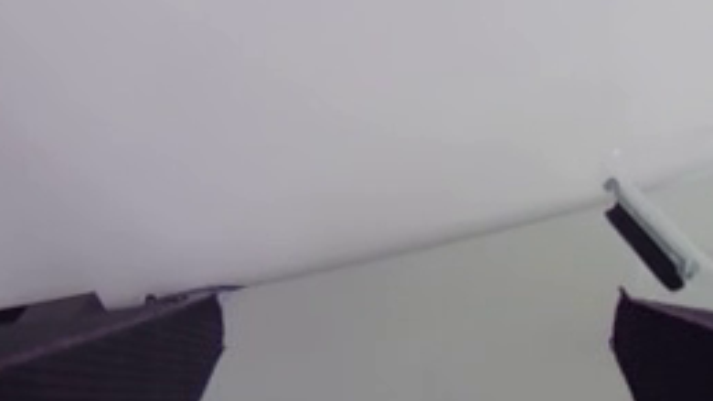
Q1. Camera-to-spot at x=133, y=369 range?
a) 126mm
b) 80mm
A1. b

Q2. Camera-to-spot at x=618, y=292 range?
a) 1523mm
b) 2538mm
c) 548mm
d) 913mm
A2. c

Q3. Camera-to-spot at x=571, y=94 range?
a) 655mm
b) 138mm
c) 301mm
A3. a

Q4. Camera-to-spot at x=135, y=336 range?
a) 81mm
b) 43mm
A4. a

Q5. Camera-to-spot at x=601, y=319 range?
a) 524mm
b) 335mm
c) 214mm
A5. a

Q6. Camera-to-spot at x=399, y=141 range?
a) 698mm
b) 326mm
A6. a

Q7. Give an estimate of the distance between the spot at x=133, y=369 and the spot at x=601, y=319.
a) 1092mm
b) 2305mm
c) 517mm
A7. c

